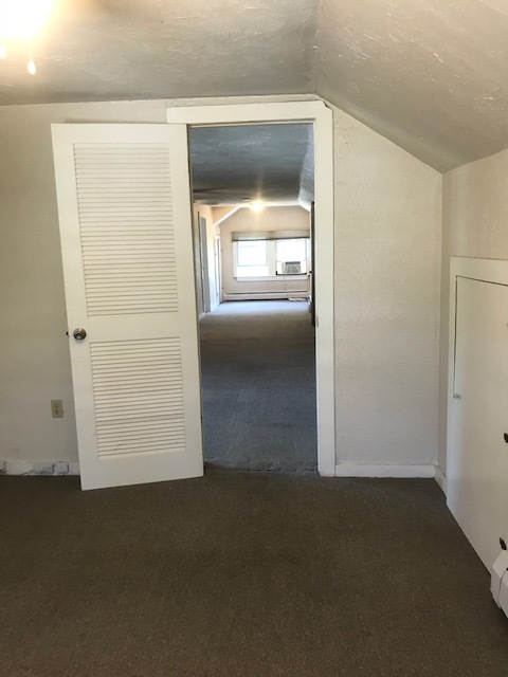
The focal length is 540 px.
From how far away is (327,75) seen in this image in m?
2.30

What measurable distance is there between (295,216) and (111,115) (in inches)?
399

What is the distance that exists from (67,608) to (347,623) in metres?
1.02

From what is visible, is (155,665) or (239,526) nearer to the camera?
(155,665)

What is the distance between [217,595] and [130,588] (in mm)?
344

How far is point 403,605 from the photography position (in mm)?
1942

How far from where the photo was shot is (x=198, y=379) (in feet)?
9.83

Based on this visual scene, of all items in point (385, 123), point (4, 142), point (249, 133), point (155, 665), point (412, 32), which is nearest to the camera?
point (412, 32)

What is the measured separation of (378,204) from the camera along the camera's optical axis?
9.21 ft

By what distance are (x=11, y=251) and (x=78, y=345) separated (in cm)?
69

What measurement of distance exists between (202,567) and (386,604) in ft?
2.43

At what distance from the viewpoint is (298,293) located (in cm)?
1313

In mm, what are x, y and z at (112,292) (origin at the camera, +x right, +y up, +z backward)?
(-751, 245, -2854)

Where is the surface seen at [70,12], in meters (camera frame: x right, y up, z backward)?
(-0.57, 1.01, -1.66)

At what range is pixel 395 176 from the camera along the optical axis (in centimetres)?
277

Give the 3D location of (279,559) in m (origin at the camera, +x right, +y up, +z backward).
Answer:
(0.11, -0.93, -2.26)

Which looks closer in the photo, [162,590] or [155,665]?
[155,665]

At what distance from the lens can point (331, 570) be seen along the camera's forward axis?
85.4 inches

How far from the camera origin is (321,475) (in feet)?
9.96

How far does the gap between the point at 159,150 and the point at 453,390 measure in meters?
1.89

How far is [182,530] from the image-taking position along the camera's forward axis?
2506 millimetres

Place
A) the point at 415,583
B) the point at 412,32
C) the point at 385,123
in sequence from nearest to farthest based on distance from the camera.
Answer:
the point at 412,32
the point at 415,583
the point at 385,123

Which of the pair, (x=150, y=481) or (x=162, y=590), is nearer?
(x=162, y=590)
